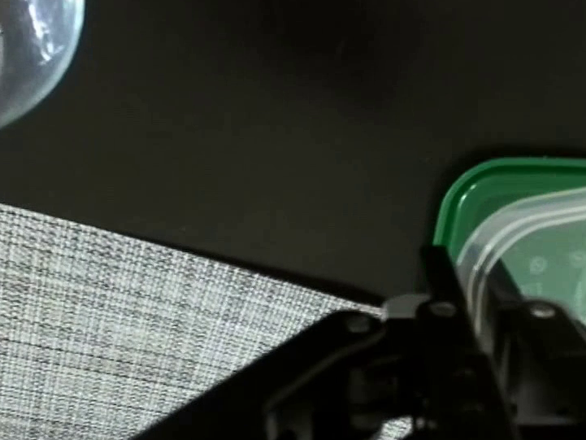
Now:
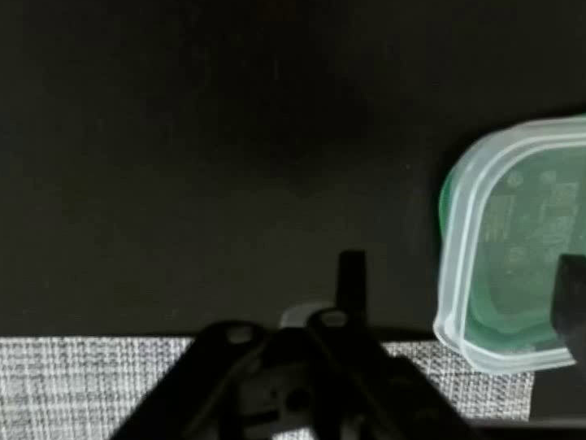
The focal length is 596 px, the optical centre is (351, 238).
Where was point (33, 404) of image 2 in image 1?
[35, 275]
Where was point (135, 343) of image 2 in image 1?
[142, 246]
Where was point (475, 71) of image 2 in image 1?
[508, 95]
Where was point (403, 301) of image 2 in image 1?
[384, 271]
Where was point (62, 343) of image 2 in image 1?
[76, 228]
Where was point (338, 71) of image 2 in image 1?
[393, 61]
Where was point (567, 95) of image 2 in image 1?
[577, 137]
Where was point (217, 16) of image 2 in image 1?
out of view
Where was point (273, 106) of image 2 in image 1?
[328, 74]
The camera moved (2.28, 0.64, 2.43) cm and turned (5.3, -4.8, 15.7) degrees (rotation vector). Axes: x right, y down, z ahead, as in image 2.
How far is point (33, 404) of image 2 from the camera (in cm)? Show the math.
Same point in image 1: (35, 275)
Lens distortion: small
With the camera's turn undone = (35, 275) rotated by (-5.3, 4.8, -15.7) degrees = (120, 404)
Shift in x = 120 - 33 = 87 px
Pixels from centre = 120 - 351 = -231 px
Depth = (focal length * move right - pixels from centre * move ahead) / shift = (596 * 2.28 - (-231) * 2.43) / 87 = (1358.88 - (-561.33)) / 87 = 1920.21 / 87 = 22.1 cm
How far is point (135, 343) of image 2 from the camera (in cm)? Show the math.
Same point in image 1: (142, 246)
Lens distortion: small
With the camera's turn undone = (142, 246) rotated by (-5.3, 4.8, -15.7) degrees = (211, 349)
Shift in x = 211 - 135 = 76 px
Pixels from centre = 211 - 351 = -140 px
Depth = (focal length * move right - pixels from centre * move ahead) / shift = (596 * 2.28 - (-140) * 2.43) / 76 = (1358.88 - (-340.2)) / 76 = 1699.08 / 76 = 22.4 cm
